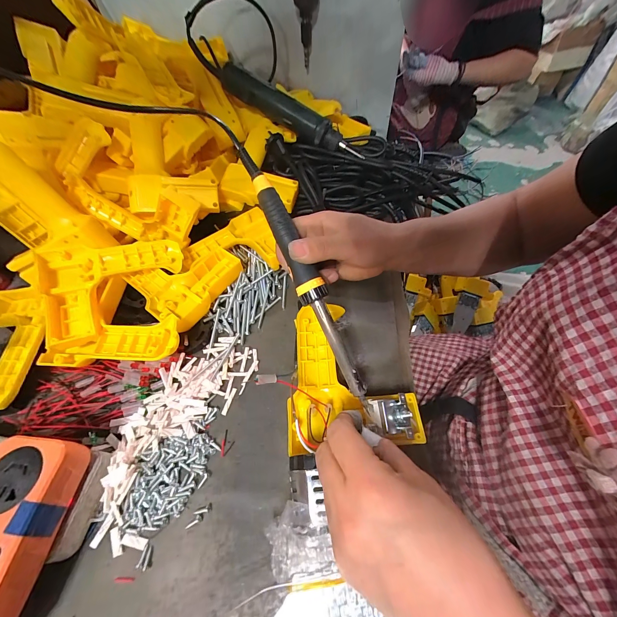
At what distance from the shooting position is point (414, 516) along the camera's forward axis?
5.28 inches

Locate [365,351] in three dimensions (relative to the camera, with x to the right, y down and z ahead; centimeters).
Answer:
(6.6, 4.9, 31.4)

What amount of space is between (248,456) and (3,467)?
0.180 m

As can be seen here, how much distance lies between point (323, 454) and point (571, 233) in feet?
1.145

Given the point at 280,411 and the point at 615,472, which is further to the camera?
the point at 280,411

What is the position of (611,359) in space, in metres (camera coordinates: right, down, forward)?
(0.175, 0.030, 0.158)

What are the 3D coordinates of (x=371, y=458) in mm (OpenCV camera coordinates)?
(36, 86, 156)

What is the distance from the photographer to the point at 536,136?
6.725 feet

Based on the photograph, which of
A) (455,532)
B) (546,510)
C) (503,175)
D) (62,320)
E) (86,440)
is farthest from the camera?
(503,175)

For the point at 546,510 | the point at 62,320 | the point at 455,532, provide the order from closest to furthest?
the point at 455,532, the point at 546,510, the point at 62,320

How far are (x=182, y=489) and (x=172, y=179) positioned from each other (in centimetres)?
36.5

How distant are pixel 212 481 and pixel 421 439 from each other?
7.46 inches

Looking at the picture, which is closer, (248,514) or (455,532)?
(455,532)

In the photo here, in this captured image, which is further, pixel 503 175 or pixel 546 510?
pixel 503 175

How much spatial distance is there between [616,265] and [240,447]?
1.037 ft

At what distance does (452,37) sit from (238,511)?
121.3cm

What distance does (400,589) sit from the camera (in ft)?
0.422

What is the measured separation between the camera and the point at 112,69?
409 mm

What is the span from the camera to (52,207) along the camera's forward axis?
1.063 ft

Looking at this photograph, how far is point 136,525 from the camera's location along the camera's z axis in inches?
8.94

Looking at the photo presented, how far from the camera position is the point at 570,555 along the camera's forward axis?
0.182 metres

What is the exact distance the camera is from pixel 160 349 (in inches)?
11.36

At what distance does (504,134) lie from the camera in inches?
79.06
